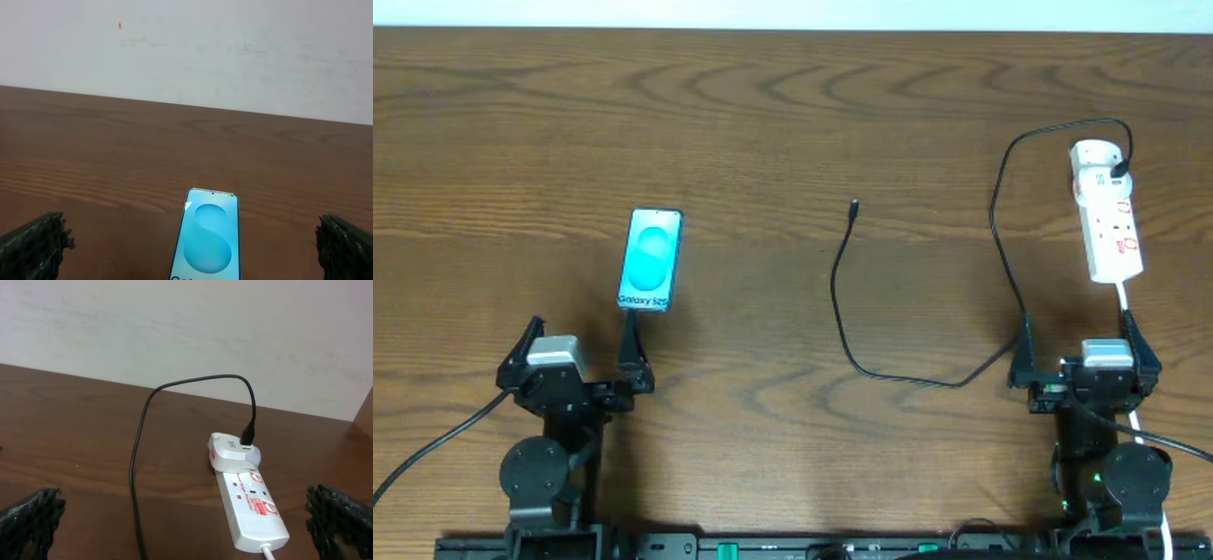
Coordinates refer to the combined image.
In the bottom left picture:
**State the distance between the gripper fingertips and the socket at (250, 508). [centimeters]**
Approximately 24.1cm.

